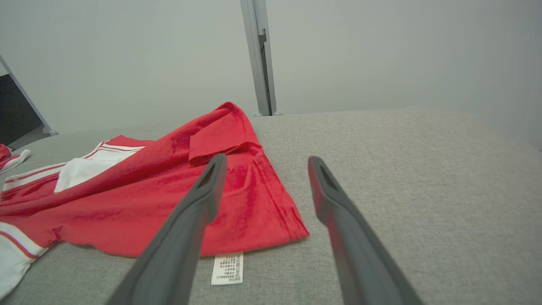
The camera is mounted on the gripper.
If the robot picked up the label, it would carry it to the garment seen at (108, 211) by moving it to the left in the frame.
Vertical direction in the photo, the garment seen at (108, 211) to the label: down.
